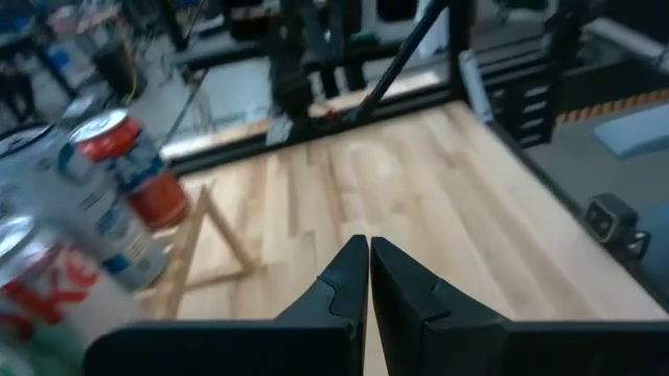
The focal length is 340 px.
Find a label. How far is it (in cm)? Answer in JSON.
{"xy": [136, 167], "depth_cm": 32.1}
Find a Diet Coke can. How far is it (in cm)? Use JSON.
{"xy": [66, 304], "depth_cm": 21.0}
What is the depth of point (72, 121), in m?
3.43
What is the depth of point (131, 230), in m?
0.28
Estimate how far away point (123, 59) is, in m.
3.65
